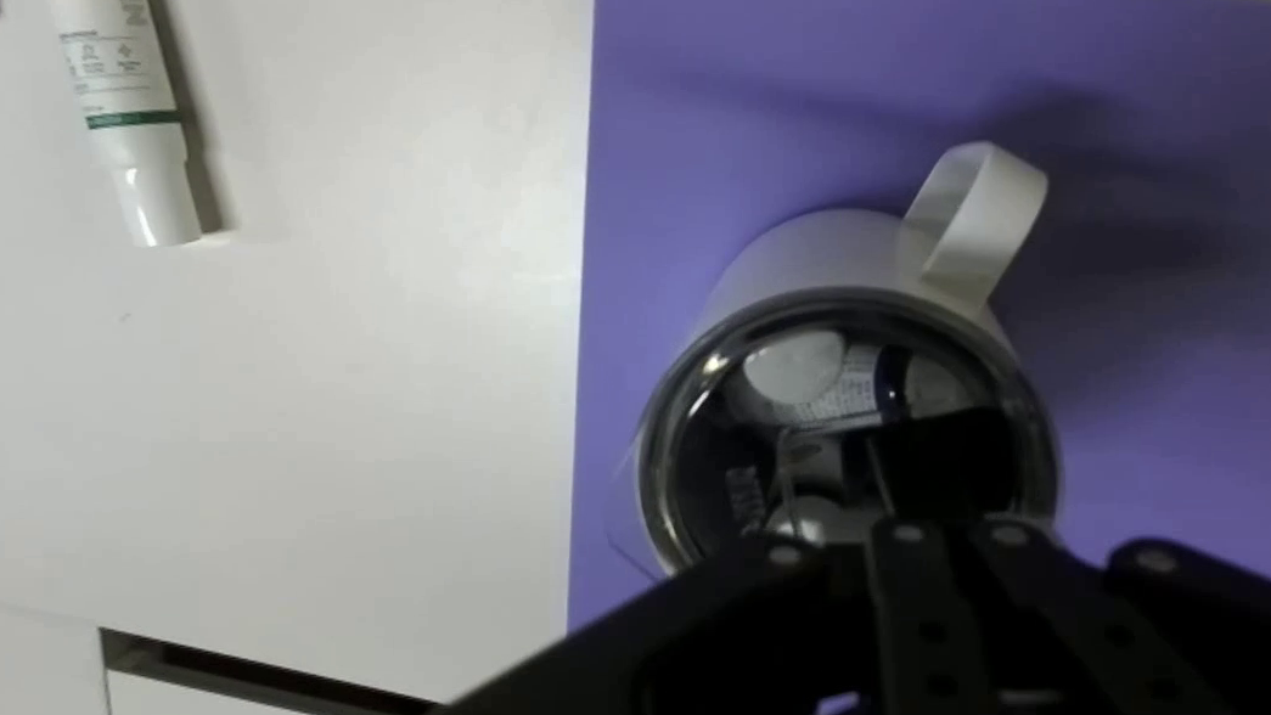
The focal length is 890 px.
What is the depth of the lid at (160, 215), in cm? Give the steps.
Physical size ≈ 2.3 cm
Endpoints: (147, 166), (168, 245)
Apparent size = √((168 - 147)² + (245 - 166)²) = 82 px
Depth = focal length × physical size / apparent size = 890 × 2.3 / 82 = 25.0 cm
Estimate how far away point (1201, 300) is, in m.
0.26
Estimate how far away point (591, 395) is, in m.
0.29
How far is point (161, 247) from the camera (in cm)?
28.5
